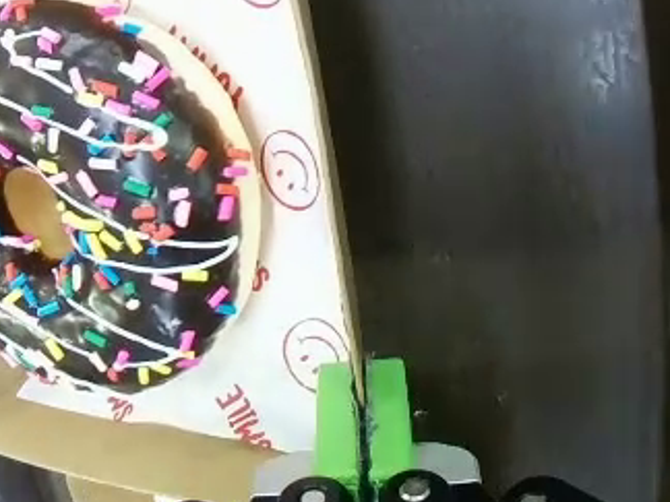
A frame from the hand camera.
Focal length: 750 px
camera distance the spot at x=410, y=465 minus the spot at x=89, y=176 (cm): -2.1
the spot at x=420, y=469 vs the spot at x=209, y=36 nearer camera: spot at x=420, y=469
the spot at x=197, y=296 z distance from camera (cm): 14.3
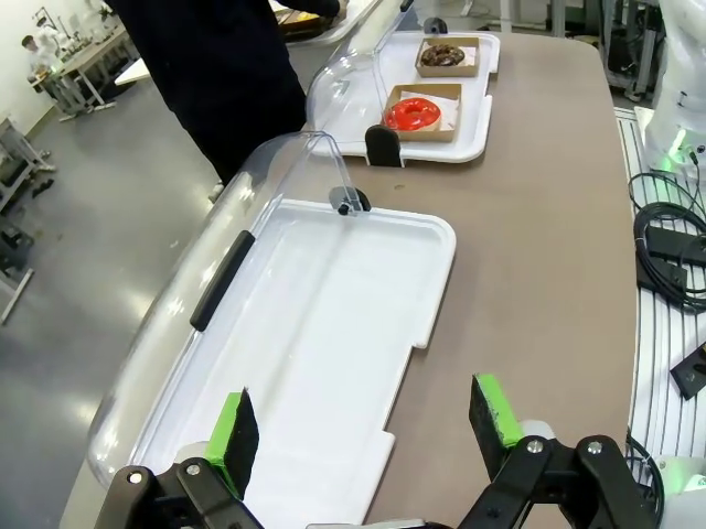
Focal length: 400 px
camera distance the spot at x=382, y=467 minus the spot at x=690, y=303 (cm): -12.2
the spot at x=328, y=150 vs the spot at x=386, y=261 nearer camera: spot at x=328, y=150
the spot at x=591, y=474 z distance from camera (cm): 7.8
